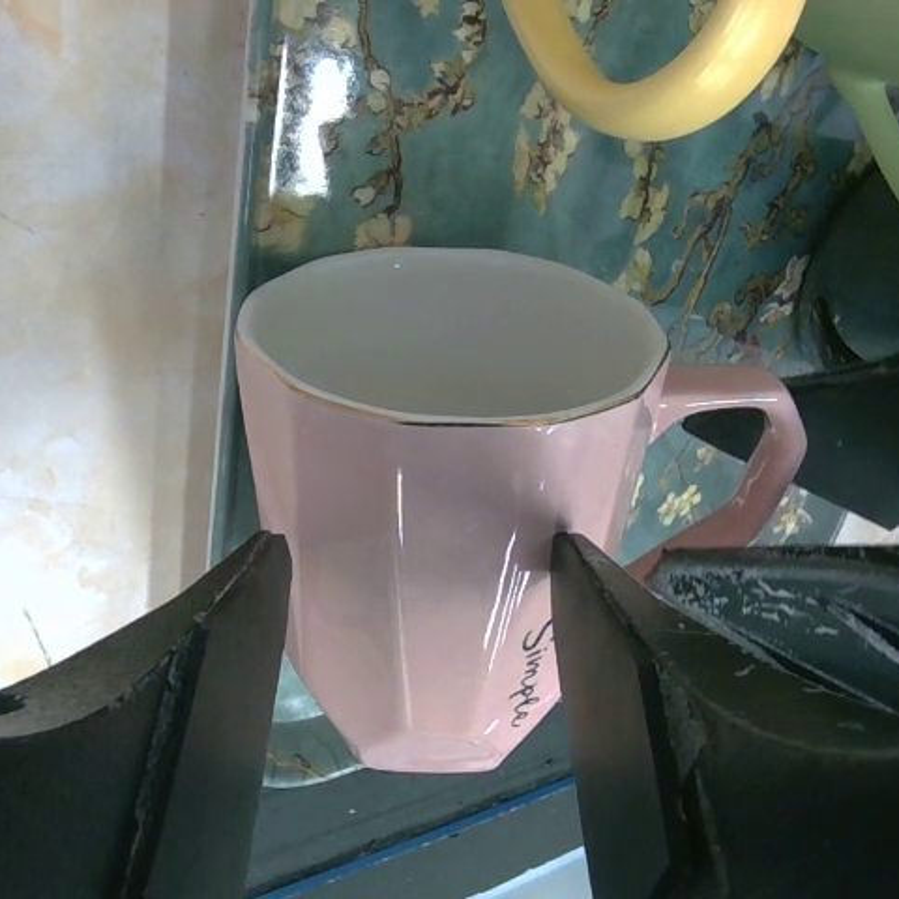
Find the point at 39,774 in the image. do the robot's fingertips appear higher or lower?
In the image, the robot's fingertips appear higher than the point at 39,774.
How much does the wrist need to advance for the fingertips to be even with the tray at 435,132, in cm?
About 9.6cm along the axis.
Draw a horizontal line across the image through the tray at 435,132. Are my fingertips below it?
Yes.
